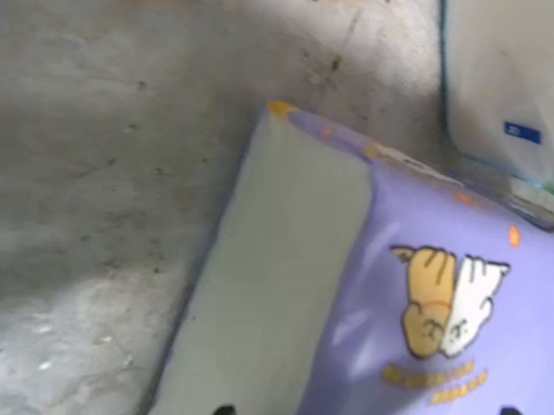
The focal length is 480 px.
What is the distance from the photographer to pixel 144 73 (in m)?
0.12

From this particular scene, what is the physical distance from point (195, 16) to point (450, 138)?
0.10 metres

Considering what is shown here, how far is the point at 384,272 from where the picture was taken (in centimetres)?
9.4

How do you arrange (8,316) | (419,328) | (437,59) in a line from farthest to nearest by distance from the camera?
1. (437,59)
2. (8,316)
3. (419,328)

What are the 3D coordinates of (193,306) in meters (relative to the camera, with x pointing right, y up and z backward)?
(-0.021, -0.024, -0.138)

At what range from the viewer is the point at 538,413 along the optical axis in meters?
0.14

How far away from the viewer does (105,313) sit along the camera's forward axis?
13.3 cm

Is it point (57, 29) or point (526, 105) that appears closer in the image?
point (57, 29)

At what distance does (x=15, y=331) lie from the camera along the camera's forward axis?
0.12 metres

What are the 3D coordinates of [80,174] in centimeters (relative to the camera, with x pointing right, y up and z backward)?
(-4.2, 0.8, -11.7)

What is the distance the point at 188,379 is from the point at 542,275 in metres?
0.10

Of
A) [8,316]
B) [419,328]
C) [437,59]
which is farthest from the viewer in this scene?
[437,59]

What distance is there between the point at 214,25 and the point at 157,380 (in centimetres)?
9.1

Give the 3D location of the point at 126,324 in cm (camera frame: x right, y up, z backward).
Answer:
(-3.6, -2.7, -13.7)

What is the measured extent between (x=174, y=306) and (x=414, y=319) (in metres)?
0.07

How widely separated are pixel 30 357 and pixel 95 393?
20 millimetres

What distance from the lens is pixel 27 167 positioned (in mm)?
112

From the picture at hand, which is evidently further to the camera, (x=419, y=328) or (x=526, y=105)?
(x=526, y=105)

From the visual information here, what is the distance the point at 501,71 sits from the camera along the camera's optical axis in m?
0.13

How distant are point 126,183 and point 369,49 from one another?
0.245 feet

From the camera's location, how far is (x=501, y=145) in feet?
0.46

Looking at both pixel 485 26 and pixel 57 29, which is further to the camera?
pixel 485 26

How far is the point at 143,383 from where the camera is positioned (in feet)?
0.48
